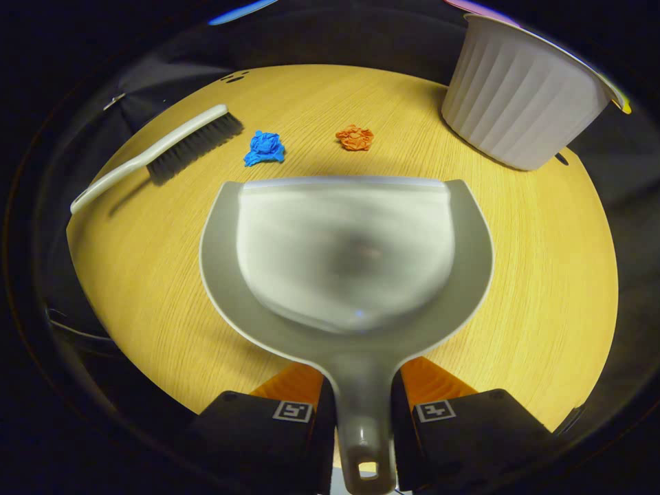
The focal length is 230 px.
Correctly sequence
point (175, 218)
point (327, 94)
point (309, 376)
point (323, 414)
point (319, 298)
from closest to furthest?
point (323, 414), point (309, 376), point (319, 298), point (175, 218), point (327, 94)

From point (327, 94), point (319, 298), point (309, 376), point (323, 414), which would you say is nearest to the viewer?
point (323, 414)

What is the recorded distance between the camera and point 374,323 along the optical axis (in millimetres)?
137

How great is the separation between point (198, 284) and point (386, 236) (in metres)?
0.162

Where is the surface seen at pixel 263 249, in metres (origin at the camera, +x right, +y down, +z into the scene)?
(-0.050, 0.001, 0.161)

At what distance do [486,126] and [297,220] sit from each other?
22.5 centimetres

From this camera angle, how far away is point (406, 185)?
0.158 meters

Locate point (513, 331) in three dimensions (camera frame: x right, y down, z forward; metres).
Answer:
(0.148, 0.080, 0.122)

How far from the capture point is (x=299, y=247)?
160 millimetres

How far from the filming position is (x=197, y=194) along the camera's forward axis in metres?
0.199

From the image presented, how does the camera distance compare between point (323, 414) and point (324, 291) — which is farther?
point (324, 291)

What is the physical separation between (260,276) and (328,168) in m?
0.125

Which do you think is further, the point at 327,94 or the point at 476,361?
the point at 327,94

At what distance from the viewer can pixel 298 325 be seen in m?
0.140

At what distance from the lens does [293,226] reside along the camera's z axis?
0.538 feet

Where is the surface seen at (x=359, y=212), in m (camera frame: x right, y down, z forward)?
(0.022, -0.030, 0.163)

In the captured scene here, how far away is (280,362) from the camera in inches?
5.39

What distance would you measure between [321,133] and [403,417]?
0.274 metres

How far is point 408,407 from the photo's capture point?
6.4cm

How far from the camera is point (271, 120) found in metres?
0.236

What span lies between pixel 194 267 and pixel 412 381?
19.1 cm

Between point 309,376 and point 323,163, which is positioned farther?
point 323,163

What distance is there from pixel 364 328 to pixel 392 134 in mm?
224
